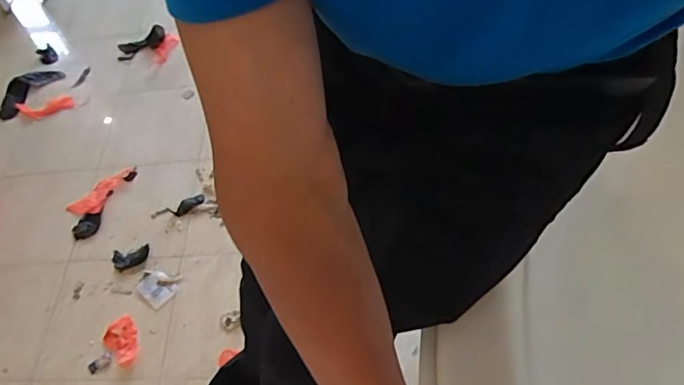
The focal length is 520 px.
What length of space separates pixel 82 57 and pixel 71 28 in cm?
12.2

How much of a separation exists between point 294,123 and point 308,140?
15mm

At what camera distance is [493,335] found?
18.13 inches

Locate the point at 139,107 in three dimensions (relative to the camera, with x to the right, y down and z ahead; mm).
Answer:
(-596, -249, 1508)

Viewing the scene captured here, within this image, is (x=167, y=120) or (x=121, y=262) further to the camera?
(x=167, y=120)

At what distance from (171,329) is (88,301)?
0.752 ft

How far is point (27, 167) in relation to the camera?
55.09 inches

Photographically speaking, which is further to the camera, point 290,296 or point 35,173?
point 35,173

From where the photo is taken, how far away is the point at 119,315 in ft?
3.693

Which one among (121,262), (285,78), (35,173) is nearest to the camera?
(285,78)

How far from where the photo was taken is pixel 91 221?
1.278 metres

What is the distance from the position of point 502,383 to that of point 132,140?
1.277m

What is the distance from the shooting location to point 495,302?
47.5 centimetres

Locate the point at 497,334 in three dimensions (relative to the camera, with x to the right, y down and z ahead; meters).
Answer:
(0.134, 0.124, 0.462)

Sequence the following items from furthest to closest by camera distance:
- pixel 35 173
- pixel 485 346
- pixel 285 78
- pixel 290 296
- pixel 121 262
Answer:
1. pixel 35 173
2. pixel 121 262
3. pixel 485 346
4. pixel 290 296
5. pixel 285 78

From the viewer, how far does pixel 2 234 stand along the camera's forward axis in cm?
127.8

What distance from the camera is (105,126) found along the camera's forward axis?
4.841ft

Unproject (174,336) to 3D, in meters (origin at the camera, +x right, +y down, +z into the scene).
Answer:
(-0.363, 0.313, 1.086)

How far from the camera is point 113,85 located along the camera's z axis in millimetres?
1557

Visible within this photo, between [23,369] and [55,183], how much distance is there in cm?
52.7

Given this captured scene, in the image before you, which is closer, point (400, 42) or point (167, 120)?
point (400, 42)

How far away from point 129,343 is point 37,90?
922 millimetres

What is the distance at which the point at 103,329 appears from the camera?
110.4 centimetres
